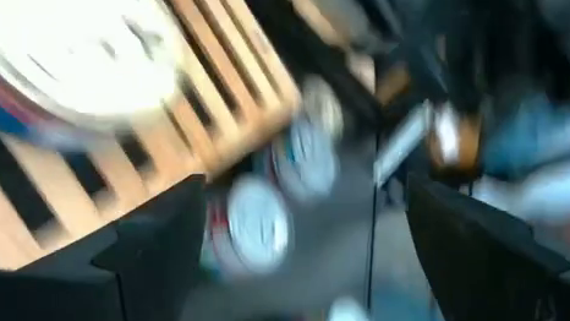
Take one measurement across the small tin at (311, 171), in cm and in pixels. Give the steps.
Real size ~ 8.8 cm
Edges: (277, 137), (331, 191)
Size in the image = sqrt((331 - 277)**2 + (191 - 137)**2) = 76 px
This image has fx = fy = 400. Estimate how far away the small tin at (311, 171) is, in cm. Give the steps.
Depth = focal length * real size / size in the image = 400 * 8.8 / 76 = 46.3 cm
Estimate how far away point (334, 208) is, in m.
0.57
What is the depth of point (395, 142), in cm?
71.6
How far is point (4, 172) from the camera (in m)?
0.15
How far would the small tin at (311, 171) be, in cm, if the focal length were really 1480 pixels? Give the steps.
Depth = focal length * real size / size in the image = 1480 * 8.8 / 76 = 171.4 cm
